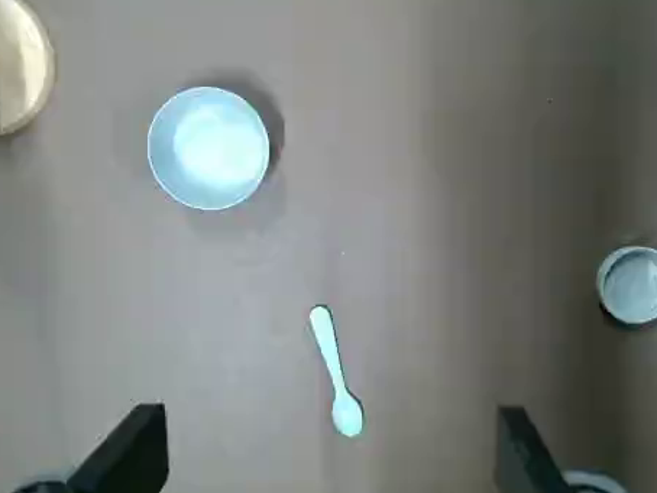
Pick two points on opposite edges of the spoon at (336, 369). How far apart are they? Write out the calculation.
Actual span ≈ 15.7 cm
Opposite edges: (322, 305), (352, 436)
Span in pixels = √((352 − 322)² + (436 − 305)²) = 134 px
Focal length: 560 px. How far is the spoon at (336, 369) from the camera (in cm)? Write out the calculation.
Distance = focal length × actual span ÷ span in pixels = 560 × 15.7 ÷ 134 = 65.6 cm
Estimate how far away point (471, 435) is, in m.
0.642
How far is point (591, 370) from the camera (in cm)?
63.3
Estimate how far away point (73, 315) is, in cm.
61.4
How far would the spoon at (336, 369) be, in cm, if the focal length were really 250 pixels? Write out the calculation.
Distance = focal length × actual span ÷ span in pixels = 250 × 15.7 ÷ 134 = 29.3 cm
